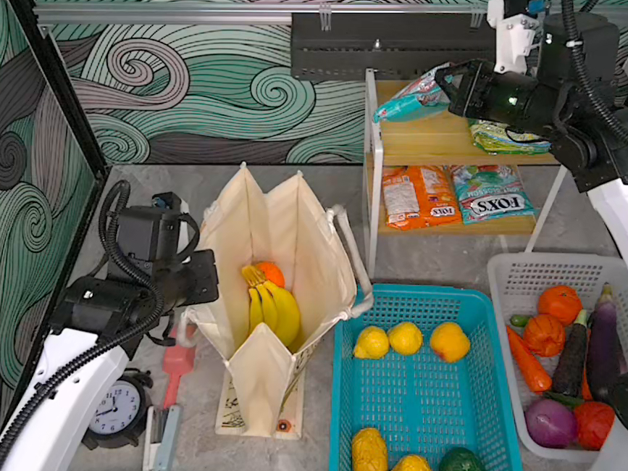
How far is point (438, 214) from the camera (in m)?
0.916
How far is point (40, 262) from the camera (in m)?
1.034
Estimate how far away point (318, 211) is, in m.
0.798
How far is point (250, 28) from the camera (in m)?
1.016
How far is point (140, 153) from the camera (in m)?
1.252
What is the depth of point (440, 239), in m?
1.102
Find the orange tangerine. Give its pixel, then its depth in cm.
(270, 271), 98.2 cm
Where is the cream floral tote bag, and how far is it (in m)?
(288, 264), 1.043 m
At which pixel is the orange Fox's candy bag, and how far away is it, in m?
(413, 197), 0.936 m
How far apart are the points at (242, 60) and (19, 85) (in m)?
0.413
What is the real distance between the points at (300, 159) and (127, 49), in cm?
44.8
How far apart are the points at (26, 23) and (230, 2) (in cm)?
37.6
